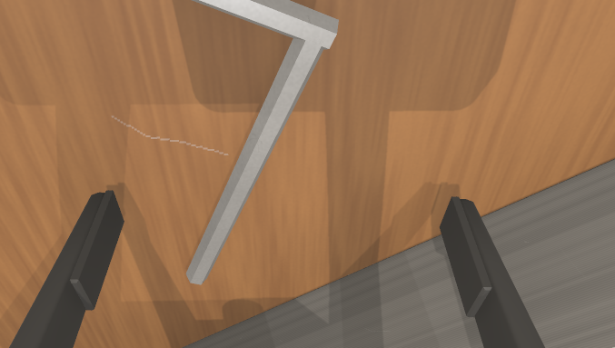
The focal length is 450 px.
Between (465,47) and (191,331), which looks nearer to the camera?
(465,47)

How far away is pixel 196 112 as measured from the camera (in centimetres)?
9.8

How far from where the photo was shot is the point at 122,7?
0.08 m

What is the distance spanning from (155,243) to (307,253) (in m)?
0.04

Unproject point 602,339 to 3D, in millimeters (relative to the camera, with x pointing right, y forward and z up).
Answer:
(61, 97, -34)

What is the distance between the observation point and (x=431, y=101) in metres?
0.10

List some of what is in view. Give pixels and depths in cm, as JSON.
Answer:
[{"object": "hex key", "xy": [280, 95], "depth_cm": 9.1}]

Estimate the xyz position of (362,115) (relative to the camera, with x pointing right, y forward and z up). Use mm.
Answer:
(12, 103, 13)

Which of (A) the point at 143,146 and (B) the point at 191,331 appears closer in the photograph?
(A) the point at 143,146

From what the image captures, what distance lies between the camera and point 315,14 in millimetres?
82

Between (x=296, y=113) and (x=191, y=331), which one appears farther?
(x=191, y=331)

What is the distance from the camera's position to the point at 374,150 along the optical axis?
0.11 m

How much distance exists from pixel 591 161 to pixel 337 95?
2.78 inches

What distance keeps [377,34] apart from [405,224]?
60 mm

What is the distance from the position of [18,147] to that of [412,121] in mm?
91

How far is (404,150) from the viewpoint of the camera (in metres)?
0.11

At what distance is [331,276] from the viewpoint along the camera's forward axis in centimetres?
14.4

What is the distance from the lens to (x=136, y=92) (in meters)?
0.09
